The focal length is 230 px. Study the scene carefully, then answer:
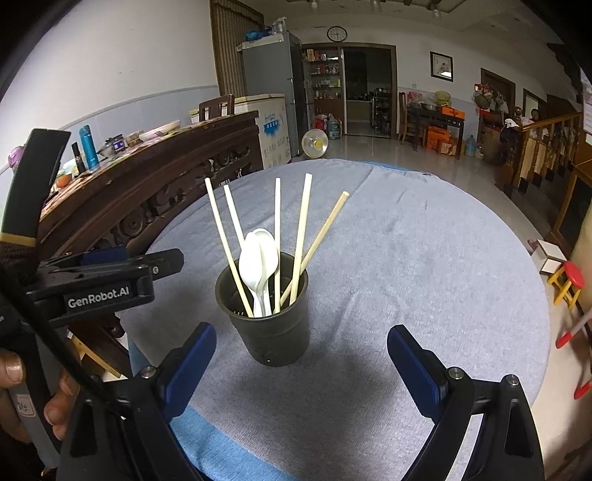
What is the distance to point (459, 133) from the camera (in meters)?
2.711

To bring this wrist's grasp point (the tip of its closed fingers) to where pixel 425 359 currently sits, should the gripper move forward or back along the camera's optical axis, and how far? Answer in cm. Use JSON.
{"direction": "back", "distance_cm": 5.0}

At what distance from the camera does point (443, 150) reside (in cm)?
302.6

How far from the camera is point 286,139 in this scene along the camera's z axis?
2376 millimetres

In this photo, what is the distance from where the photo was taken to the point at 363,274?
0.327m

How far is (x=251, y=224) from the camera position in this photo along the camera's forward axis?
454 mm

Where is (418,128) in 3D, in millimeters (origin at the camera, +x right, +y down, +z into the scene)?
(2077, -2328, 3095)

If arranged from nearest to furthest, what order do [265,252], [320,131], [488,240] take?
[265,252] → [488,240] → [320,131]

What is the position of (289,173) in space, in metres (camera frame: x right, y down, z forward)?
(-0.033, -0.271, 0.668)

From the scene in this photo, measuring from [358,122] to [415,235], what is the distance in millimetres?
5213

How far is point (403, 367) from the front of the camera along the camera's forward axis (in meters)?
0.091

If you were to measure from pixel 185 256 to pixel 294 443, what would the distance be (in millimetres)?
360

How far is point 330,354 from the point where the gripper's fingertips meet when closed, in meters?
0.133

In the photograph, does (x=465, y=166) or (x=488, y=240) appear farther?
(x=465, y=166)

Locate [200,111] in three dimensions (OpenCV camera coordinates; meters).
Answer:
(-0.701, -1.055, 1.239)

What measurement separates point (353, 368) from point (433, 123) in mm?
4471

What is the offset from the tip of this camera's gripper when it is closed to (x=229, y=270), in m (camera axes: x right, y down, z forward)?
(-0.067, -0.028, 0.076)

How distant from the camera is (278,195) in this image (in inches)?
8.07

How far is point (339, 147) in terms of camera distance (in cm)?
319.1

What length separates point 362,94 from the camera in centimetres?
381.3

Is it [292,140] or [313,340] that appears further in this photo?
[292,140]

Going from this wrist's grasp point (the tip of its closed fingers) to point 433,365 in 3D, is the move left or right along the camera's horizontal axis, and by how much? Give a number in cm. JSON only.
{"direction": "right", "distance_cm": 5.4}

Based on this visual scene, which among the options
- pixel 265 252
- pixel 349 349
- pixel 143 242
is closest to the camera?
pixel 265 252

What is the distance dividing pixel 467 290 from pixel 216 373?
366mm

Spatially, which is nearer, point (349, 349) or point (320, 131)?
point (349, 349)

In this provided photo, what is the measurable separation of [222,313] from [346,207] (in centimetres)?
33.6

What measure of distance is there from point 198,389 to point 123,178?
17.04 inches
